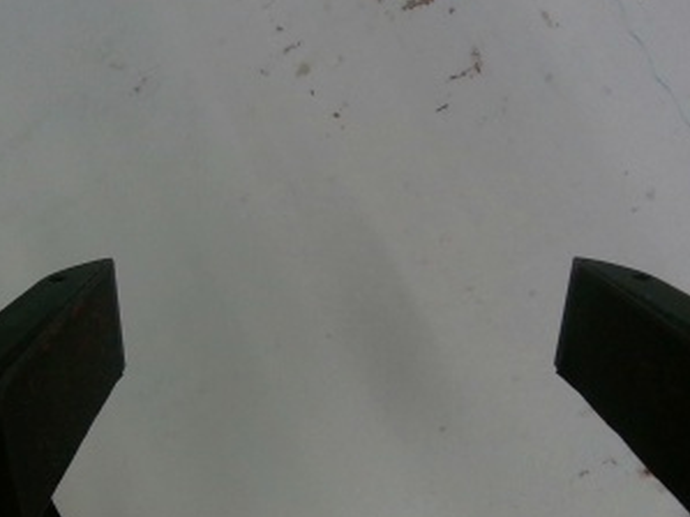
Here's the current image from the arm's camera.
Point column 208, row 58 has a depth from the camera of 7.7 inches.
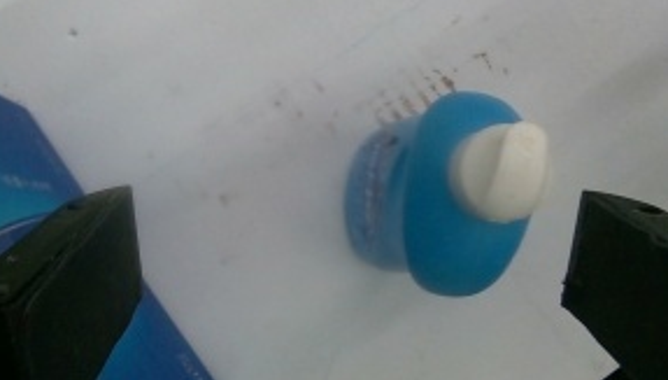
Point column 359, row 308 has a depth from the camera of 13.9 inches.
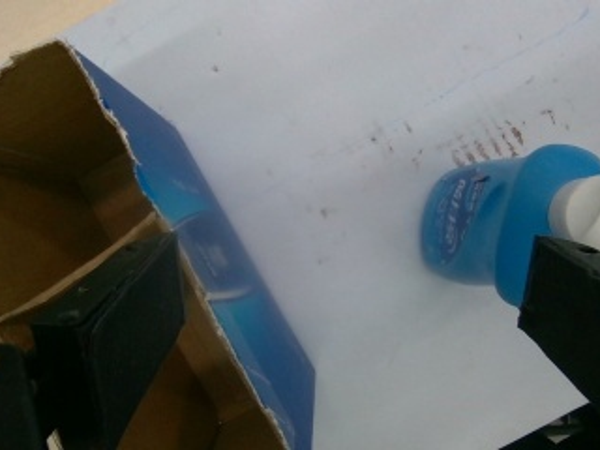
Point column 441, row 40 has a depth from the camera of 13.5 inches.
